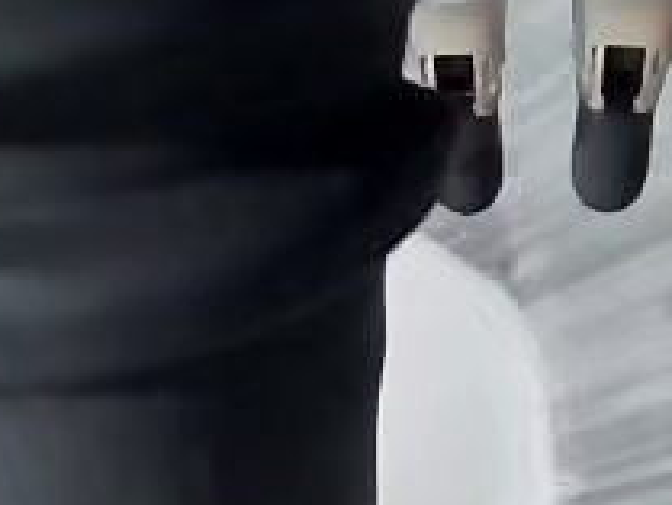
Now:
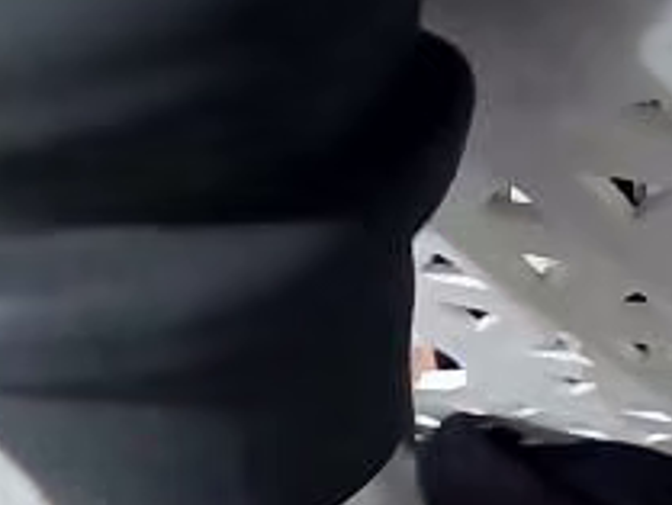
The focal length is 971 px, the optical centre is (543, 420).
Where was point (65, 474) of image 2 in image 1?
on the gripper
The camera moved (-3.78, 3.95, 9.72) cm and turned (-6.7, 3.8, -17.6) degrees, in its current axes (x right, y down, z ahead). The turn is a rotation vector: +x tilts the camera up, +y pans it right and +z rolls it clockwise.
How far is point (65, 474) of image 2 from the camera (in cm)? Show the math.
In image 1: it moves with the camera, so can't triangulate
Estimated depth ≈ 8.8 cm
